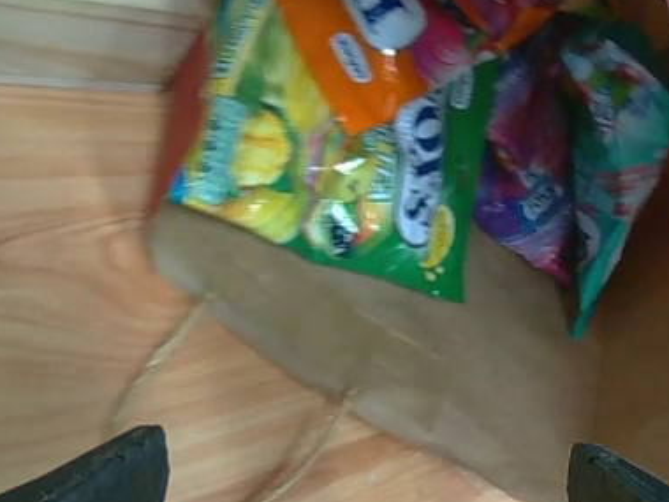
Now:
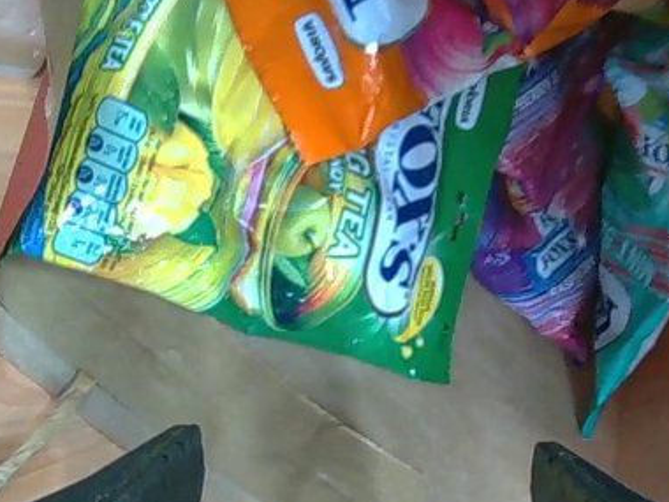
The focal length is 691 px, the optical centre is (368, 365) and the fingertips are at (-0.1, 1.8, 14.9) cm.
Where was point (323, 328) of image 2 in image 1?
[368, 257]
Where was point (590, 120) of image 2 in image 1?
[556, 97]
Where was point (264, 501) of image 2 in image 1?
[338, 377]
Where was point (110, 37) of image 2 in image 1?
[216, 57]
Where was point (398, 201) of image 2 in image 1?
[415, 161]
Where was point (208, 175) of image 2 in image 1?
[286, 144]
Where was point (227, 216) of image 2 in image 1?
[298, 175]
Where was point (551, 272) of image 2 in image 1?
[537, 215]
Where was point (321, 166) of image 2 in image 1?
[359, 137]
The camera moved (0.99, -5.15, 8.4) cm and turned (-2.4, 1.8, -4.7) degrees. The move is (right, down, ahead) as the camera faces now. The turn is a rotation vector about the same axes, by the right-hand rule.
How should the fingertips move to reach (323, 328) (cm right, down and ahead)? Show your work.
Match in image 1: (368, 257)
Lens distortion: small
With the camera's turn undone = (368, 257) rotated by (2.4, -1.8, 4.7) degrees = (356, 227)
Shift in y = 227 - 328 = -101 px
Pixels from centre = 227 - 365 = -138 px
Depth = (focal length * move down - pixels from centre * move ahead) / shift = (691 * (-5.15) - (-138) * 8.4) / (-101) = (-3558.65 - (-1159.2)) / (-101) = -2399.45 / (-101) = 23.8 cm
Right of the camera = (x - centre x) * depth / focal length = (323 - 368) * 23.8 / 691 = -1.5 cm
Down from the camera = (y - centre y) * depth / focal length = (328 - 365) * 23.8 / 691 = -1.3 cm
Offset = (right, down, depth) - fingertips = (-1.5, -1.3, 23.8) - (-0.1, 1.8, 14.9) = (-1.4, -3.1, 8.9) cm
If I closed now, would that point be between the fingertips? no
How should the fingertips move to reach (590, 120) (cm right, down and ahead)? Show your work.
Match in image 1: (556, 97)
Lens distortion: small
With the camera's turn undone = (556, 97) rotated by (2.4, -1.8, 4.7) degrees = (558, 81)
Shift in y = 81 - 120 = -39 px
Pixels from centre = 81 - 365 = -284 px
Depth = (focal length * move down - pixels from centre * move ahead) / shift = (691 * (-5.15) - (-284) * 8.4) / (-39) = (-3558.65 - (-2385.6)) / (-39) = -1173.05 / (-39) = 30.1 cm
Right of the camera ≈ 9.8 cm
Down from the camera ≈ -10.7 cm
Offset = (right, down, depth) - fingertips = (9.8, -10.7, 30.1) - (-0.1, 1.8, 14.9) = (9.9, -12.5, 15.2) cm
If I closed now, would that point be between the fingertips? no
